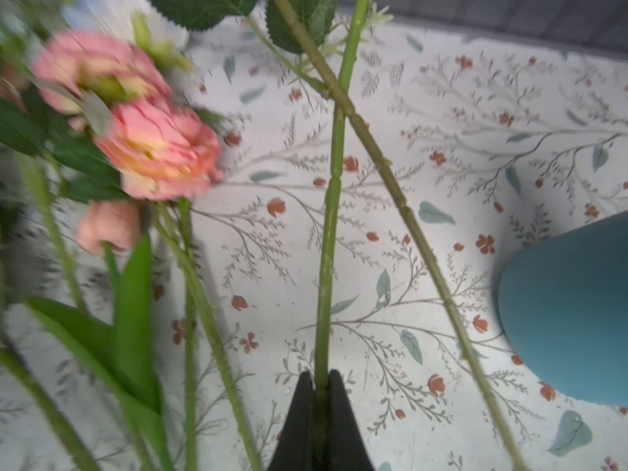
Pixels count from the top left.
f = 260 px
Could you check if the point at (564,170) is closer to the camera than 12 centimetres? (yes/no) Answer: No
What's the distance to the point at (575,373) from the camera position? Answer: 14.7 centimetres
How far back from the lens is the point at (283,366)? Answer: 17.6 centimetres
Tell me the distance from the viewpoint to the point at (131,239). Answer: 18.2 centimetres
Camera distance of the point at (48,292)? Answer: 18.5 centimetres
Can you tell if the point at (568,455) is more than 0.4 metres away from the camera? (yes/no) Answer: No
